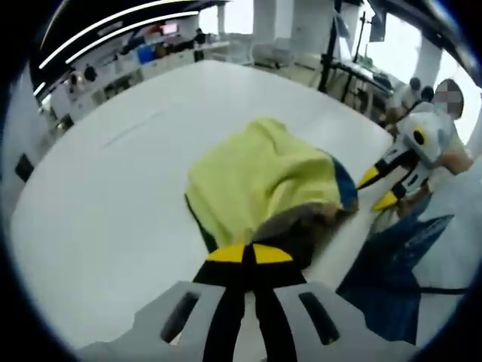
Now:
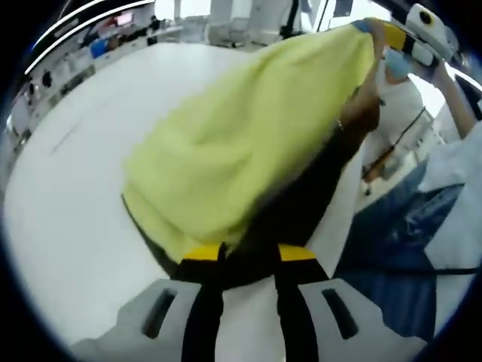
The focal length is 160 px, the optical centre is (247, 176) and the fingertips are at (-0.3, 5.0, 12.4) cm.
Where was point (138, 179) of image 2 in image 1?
[200, 184]
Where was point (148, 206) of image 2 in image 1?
[207, 207]
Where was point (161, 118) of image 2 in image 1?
[217, 137]
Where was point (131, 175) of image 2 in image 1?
[194, 180]
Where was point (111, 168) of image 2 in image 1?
[173, 172]
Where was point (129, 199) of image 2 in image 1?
[192, 199]
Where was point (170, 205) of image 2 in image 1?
[223, 210]
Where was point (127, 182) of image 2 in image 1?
[190, 184]
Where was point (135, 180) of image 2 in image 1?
[198, 184]
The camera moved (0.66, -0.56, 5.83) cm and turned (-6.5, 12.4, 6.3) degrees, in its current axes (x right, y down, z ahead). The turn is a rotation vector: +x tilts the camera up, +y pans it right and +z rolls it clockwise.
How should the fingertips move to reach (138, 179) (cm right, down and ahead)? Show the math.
Same point in image 1: (200, 184)
Lens distortion: too large to triangulate
Depth: about 14.5 cm
Right of the camera: about -11.7 cm
Down from the camera: about 0.2 cm
From the fingertips = (right, down, depth) - fingertips = (-11.7, 0.2, 14.5) - (-0.3, 5.0, 12.4) = (-11.4, -4.8, 2.1) cm
Would closing now pinch that exact spot? no
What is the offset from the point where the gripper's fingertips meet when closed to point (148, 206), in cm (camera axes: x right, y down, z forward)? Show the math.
Same point in image 1: (207, 207)
Lens distortion: too large to triangulate
Depth: about 13.9 cm
Right of the camera: about -10.0 cm
Down from the camera: about 3.0 cm
From the fingertips = (right, down, depth) - fingertips = (-10.0, 3.0, 13.9) - (-0.3, 5.0, 12.4) = (-9.7, -2.0, 1.5) cm
Would closing now pinch that exact spot? no
